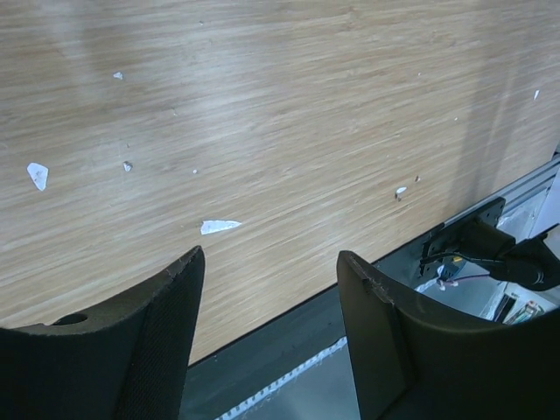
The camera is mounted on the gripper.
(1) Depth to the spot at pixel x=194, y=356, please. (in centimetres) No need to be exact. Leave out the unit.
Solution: 33
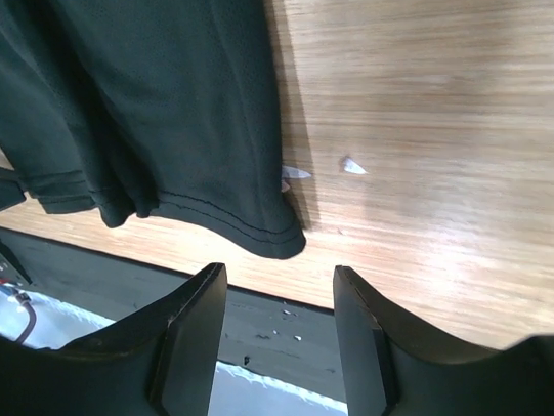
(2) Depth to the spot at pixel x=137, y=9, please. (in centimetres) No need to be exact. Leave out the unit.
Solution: 14
